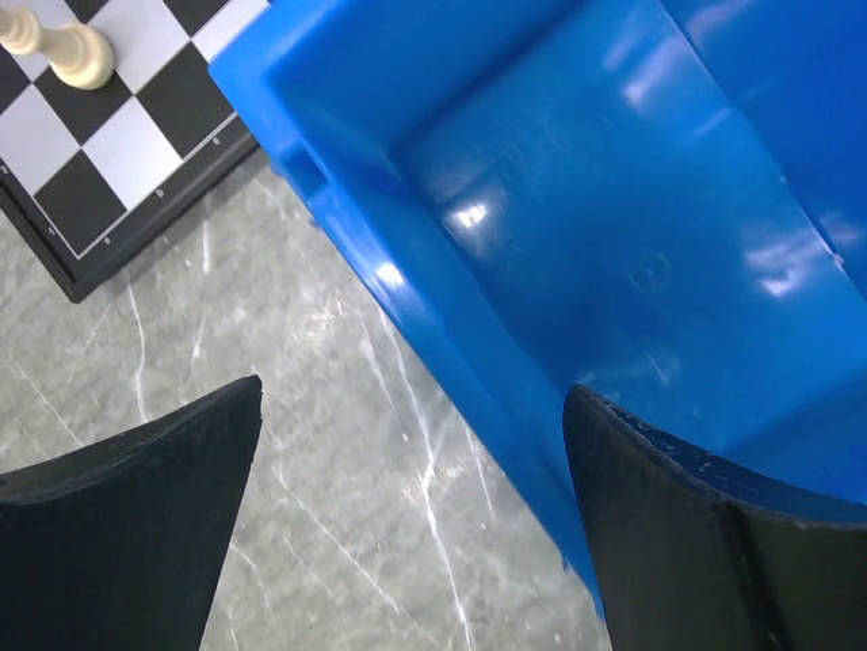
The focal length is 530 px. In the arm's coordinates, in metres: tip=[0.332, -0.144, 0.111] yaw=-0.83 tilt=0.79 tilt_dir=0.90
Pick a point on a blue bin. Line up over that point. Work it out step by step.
Blue bin: at (606, 195)
Spot straight below the gripper: (452, 345)
Gap right in the picture ≈ 0.065 m
Gap up in the picture ≈ 0.067 m
Picture right, in the arm's axes = (cos(yaw), sin(yaw)) = (cos(-0.83), sin(-0.83)) = (0.675, -0.738)
Picture up, in the arm's axes = (-sin(yaw), cos(yaw)) = (0.738, 0.675)
Move = gap right * picture right + gap up * picture up = 0.065 * (0.675, -0.738) + 0.067 * (0.738, 0.675) = (0.093, -0.003) m
Target = tip + move = (0.332, -0.144) + (0.093, -0.003) = (0.425, -0.147) m
Distance to move = sqrt(0.093^2 + (-0.003)^2) = 0.093 m
Lined up to begin with (within 0.02 m)? 0.093 >= 0.02, so no
